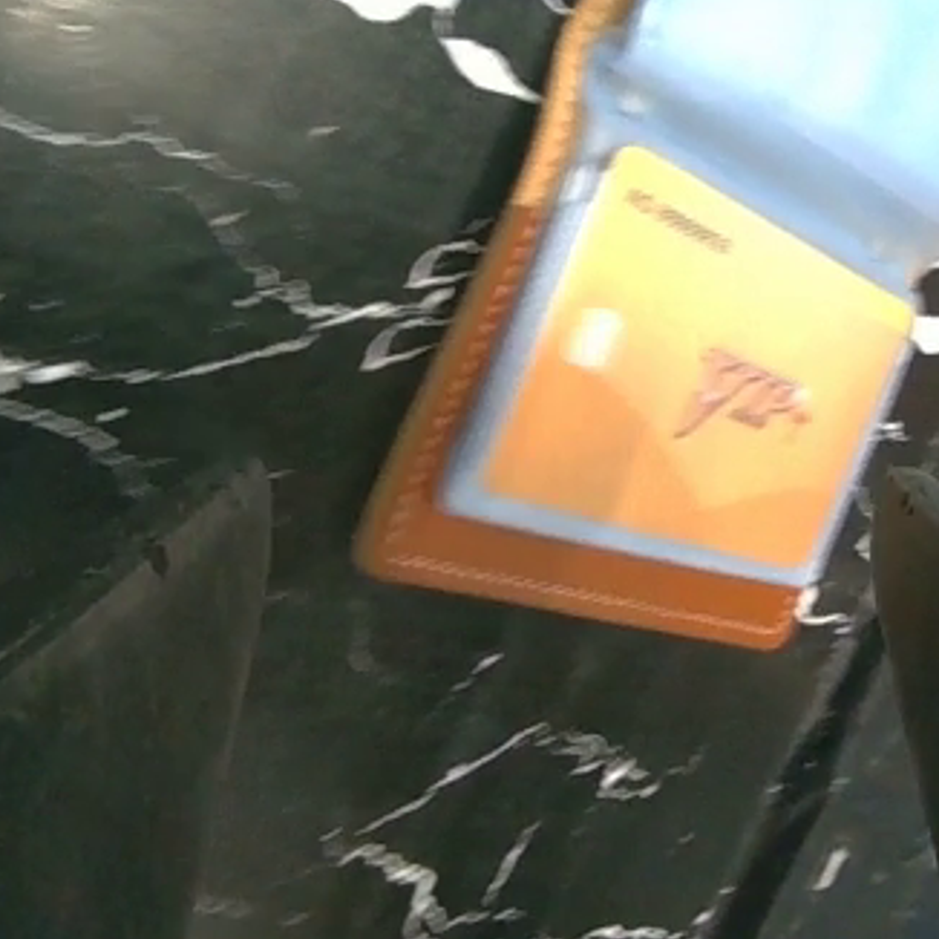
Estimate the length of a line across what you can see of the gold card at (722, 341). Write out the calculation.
Physical size ≈ 5.8 cm
Edge pixels: (634, 550), (771, 227)
Size in pixels = √((771 − 634)² + (550 − 227)²) = 351 px
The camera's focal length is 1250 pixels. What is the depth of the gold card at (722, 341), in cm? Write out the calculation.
Depth = focal length × physical size / size in pixels = 1250 × 5.8 / 351 = 20.7 cm
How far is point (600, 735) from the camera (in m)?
0.239
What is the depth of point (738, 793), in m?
0.276
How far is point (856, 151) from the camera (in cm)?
21.1
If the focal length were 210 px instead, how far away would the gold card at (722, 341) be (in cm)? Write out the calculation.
Depth = focal length × physical size / size in pixels = 210 × 5.8 / 351 = 3.5 cm
